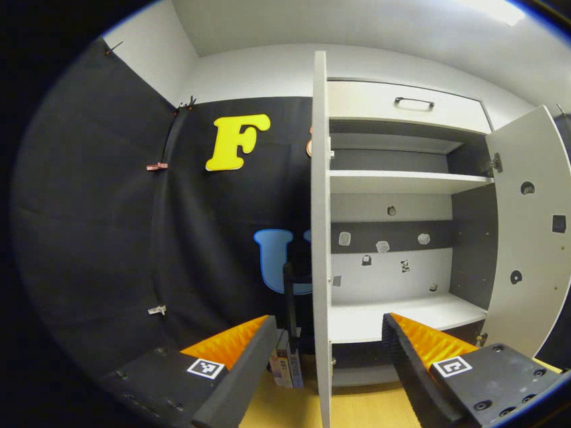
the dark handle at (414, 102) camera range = 42.9 cm
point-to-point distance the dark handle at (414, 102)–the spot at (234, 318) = 113.8 cm
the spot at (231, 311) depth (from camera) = 86.8 cm
